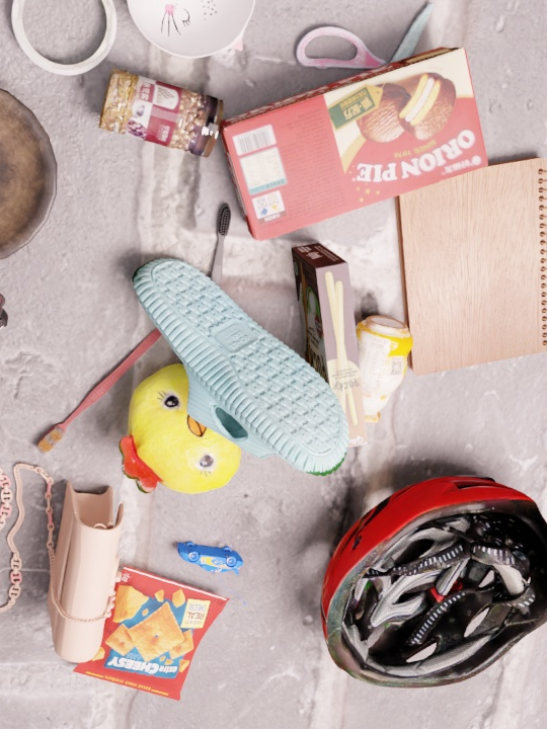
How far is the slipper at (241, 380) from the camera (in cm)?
88.9
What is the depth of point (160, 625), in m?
1.024
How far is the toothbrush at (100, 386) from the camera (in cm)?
95.6
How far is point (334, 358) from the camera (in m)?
0.921
